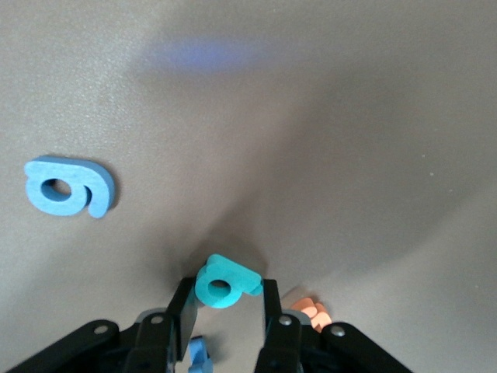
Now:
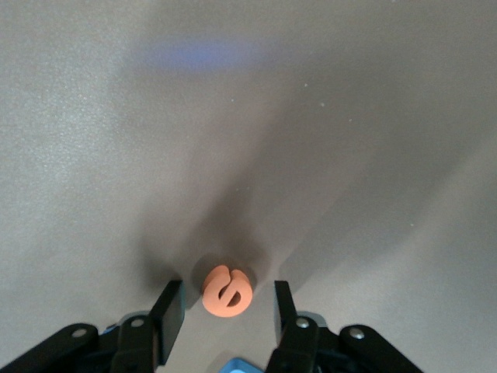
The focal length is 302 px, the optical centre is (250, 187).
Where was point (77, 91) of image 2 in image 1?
[231, 129]
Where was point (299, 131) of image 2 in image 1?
[406, 193]
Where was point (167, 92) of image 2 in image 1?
[307, 143]
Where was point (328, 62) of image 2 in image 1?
[447, 139]
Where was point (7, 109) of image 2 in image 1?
[167, 136]
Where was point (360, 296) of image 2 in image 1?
[416, 341]
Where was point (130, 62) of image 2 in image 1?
[283, 112]
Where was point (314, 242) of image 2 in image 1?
[391, 289]
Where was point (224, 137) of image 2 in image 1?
[343, 189]
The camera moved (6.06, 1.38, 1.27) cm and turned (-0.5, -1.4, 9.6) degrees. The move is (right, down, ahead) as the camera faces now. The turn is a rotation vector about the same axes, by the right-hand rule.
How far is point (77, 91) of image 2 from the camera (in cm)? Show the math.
In image 1: (231, 129)
Lens distortion: small
Without the rotation = (231, 129) rotated by (0.5, 1.4, -9.6) degrees = (229, 130)
Disparity in x = 229 − 77 = 152 px
Pixels from centre = 229 − 250 = -21 px
Depth = (focal length × move right − pixels from centre × move ahead) / disparity = (302 × 6.06 − (-21) × 1.27) / 152 = (1830.12 − (-26.67)) / 152 = 1856.79 / 152 = 12.2 cm
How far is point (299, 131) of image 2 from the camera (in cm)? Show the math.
In image 1: (406, 193)
Lens distortion: small
Without the rotation = (406, 193) rotated by (0.5, 1.4, -9.6) degrees = (414, 163)
Disparity in x = 414 − 299 = 115 px
Pixels from centre = 414 − 250 = 164 px
Depth = (focal length × move right − pixels from centre × move ahead) / disparity = (302 × 6.06 − 164 × 1.27) / 115 = (1830.12 − 208.28) / 115 = 1621.84 / 115 = 14.1 cm
